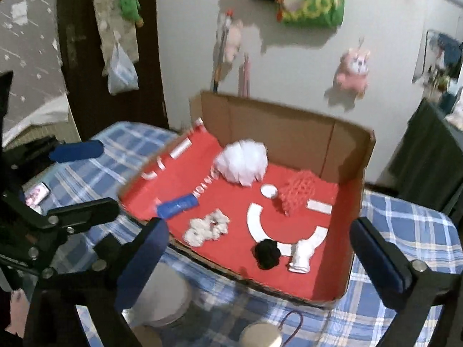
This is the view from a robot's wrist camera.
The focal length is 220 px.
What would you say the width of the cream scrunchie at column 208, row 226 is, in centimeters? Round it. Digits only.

3

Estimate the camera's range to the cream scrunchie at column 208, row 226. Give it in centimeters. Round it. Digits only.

31

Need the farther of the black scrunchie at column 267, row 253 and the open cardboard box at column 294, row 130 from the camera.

open cardboard box

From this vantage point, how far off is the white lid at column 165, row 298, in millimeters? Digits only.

137

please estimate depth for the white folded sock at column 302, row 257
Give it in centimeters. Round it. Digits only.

28

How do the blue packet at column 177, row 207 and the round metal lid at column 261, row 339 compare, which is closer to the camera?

round metal lid

